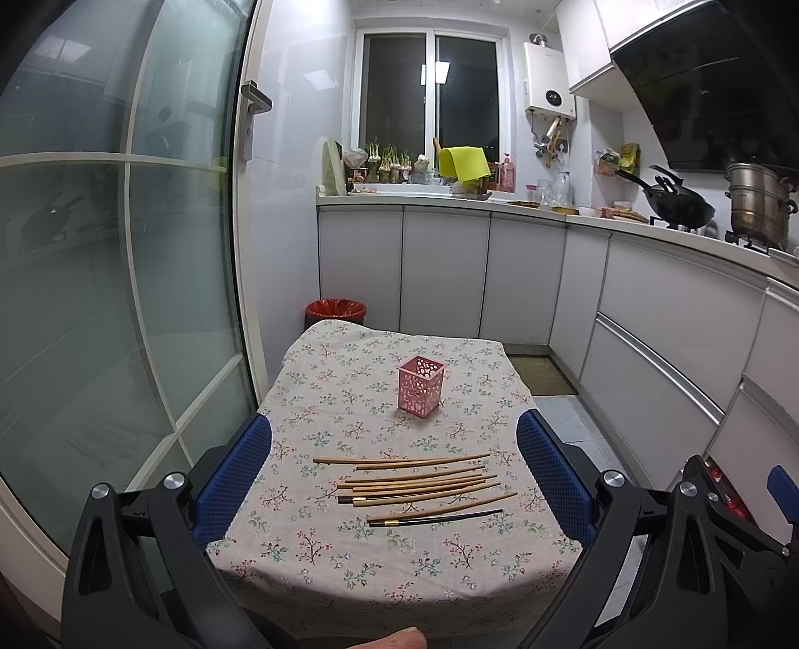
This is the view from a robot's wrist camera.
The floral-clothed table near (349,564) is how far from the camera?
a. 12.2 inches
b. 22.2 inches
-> a
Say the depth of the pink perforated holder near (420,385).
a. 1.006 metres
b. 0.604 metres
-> b
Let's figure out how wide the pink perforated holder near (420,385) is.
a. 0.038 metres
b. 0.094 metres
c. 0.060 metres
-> b
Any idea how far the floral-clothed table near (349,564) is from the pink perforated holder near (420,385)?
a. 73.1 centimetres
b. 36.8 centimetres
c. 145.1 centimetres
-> b
